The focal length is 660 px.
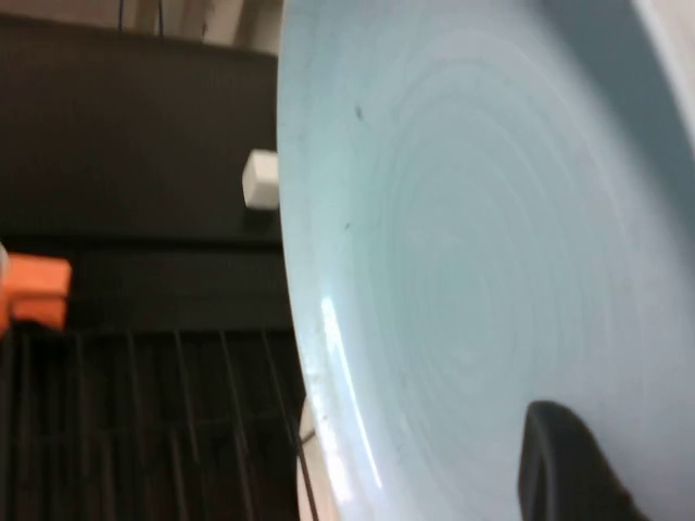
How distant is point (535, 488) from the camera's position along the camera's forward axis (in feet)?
0.34

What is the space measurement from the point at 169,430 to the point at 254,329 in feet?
0.32

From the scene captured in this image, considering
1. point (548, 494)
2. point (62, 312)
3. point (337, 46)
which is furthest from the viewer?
point (62, 312)

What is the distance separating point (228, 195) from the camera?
22.10 inches

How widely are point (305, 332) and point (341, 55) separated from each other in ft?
0.34

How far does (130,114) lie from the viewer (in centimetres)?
57.6

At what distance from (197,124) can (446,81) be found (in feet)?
1.57

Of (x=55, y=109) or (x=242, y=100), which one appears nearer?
(x=55, y=109)

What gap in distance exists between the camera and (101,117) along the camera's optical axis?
561 millimetres

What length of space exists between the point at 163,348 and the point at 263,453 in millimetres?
97

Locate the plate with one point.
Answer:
(466, 250)

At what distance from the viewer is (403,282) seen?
220mm

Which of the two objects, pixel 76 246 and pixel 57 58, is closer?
pixel 76 246

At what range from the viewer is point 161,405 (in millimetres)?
422

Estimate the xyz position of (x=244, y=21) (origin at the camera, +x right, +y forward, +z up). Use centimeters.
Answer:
(-12.5, 82.4, 31.6)

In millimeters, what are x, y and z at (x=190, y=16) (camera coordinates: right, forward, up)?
(-193, 831, 323)

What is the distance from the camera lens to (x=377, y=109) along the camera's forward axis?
19.7cm

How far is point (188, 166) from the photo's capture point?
565mm
